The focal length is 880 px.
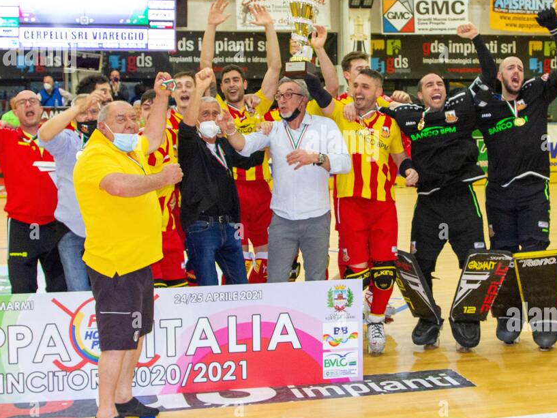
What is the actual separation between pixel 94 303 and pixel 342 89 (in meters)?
15.2

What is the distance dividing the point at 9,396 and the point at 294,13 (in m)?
3.39

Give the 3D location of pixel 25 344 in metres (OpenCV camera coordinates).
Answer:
(-1.56, 0.83, 5.62)

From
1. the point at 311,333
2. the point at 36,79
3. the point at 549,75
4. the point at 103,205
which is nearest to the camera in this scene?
the point at 103,205

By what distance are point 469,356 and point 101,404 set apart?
286 cm

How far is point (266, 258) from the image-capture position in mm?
7753

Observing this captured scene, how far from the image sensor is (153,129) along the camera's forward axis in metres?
5.29

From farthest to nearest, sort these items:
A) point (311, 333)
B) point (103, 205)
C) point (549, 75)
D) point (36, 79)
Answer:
point (36, 79) > point (549, 75) > point (311, 333) > point (103, 205)

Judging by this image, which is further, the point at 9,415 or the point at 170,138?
the point at 170,138

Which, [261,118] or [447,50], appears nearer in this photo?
[261,118]

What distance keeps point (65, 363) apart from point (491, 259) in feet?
10.1

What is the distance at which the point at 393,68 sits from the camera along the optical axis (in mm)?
21779

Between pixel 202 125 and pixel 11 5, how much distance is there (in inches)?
472

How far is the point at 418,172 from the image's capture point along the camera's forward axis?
6.77 m

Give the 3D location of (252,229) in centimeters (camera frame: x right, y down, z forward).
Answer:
(-22, 17, 761)

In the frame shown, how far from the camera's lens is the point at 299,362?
5.91m

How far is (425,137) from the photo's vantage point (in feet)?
22.2

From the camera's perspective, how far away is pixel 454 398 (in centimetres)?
553

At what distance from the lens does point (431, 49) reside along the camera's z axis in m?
22.0

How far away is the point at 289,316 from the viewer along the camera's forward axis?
587 cm

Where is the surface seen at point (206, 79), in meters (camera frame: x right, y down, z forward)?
(-0.46, -0.84, 5.70)

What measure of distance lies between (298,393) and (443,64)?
17.5 m

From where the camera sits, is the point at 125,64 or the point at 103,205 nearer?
the point at 103,205
